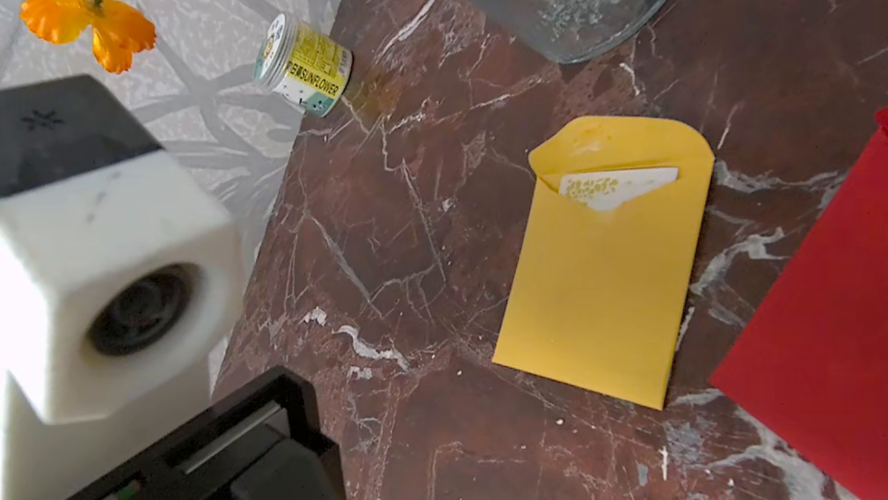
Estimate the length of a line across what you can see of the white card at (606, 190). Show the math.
True span ≈ 5.9 cm
Edges: (560, 194), (664, 186)
Span in the image = √((664 − 560)² + (194 − 186)²) = 104 px
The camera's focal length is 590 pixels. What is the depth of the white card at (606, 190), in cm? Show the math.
Distance = focal length × true span ÷ span in the image = 590 × 5.9 ÷ 104 = 33.5 cm
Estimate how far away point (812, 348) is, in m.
0.218
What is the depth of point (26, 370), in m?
0.094
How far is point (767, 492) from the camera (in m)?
0.219
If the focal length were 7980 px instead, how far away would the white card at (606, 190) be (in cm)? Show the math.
Distance = focal length × true span ÷ span in the image = 7980 × 5.9 ÷ 104 = 452.7 cm
